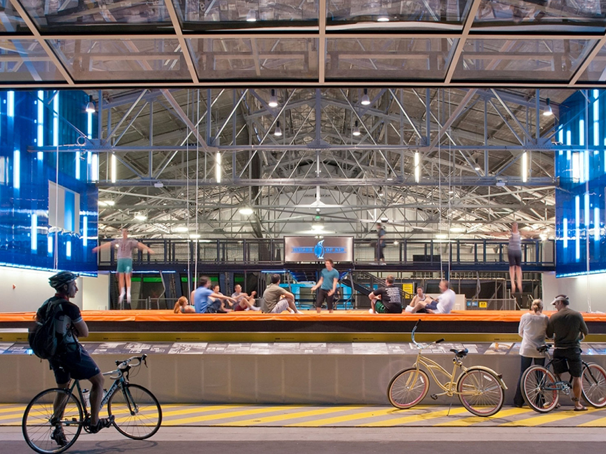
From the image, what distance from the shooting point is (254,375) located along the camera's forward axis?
400 inches

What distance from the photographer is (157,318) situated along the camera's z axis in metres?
11.2

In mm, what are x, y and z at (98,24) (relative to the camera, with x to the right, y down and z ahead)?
(-1753, -1736, 5567)

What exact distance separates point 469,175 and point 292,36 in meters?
36.3

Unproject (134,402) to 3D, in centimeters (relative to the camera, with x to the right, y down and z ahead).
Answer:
(-194, 202, 749)

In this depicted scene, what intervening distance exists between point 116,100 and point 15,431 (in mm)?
18303

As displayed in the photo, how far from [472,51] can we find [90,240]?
73.4ft

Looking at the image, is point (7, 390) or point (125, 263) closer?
point (7, 390)

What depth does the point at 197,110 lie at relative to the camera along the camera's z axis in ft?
58.0

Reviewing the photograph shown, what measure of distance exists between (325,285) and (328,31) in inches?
376

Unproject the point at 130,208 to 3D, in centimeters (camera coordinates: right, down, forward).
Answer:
(-920, -101, 3473)

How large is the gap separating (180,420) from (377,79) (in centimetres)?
534

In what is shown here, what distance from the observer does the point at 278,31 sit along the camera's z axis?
552cm

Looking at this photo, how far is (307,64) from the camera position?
6.25 metres

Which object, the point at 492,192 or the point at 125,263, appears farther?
the point at 492,192

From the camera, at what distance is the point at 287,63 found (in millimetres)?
6292

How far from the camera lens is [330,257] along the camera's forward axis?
27.5m

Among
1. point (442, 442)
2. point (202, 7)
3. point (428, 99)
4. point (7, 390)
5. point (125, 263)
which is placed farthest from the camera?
point (428, 99)

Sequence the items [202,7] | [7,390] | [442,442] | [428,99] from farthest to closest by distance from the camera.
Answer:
[428,99] > [7,390] > [442,442] > [202,7]

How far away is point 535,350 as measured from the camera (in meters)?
9.91

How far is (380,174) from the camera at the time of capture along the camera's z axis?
4266 centimetres

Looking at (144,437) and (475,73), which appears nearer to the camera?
(475,73)

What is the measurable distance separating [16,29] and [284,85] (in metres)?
2.45
